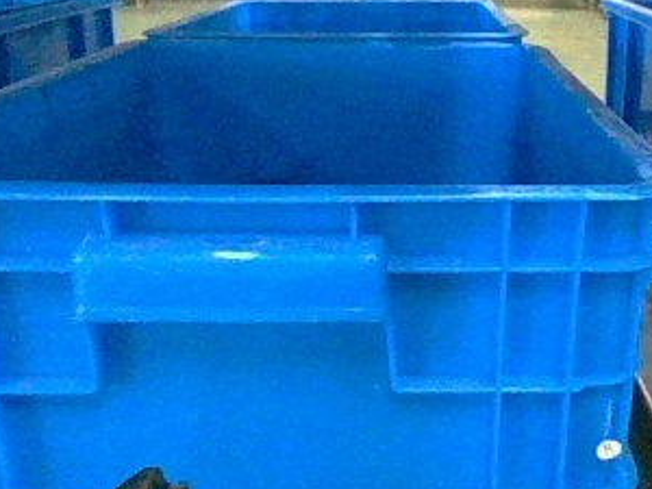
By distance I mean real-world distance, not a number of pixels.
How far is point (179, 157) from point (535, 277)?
1.621ft

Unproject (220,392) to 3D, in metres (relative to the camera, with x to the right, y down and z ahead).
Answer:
(-0.038, 0.056, 0.338)

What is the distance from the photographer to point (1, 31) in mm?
863

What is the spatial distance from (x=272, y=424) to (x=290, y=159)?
431 millimetres

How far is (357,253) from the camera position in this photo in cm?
29.8

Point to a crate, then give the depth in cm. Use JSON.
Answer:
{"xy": [231, 320], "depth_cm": 30.8}

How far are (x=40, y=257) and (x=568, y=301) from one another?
7.35 inches

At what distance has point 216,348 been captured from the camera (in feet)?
1.086

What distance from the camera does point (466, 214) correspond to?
0.300 meters

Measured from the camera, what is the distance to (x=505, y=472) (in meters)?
0.341

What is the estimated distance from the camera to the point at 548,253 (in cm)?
30.3

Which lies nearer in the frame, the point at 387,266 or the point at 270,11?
the point at 387,266

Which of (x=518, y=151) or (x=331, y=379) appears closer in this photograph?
(x=331, y=379)

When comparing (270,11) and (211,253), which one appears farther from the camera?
(270,11)

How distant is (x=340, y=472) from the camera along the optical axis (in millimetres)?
349

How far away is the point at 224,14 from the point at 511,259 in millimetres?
811

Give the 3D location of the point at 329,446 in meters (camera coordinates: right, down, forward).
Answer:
(0.002, 0.079, 0.344)

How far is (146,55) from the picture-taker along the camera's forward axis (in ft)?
2.377
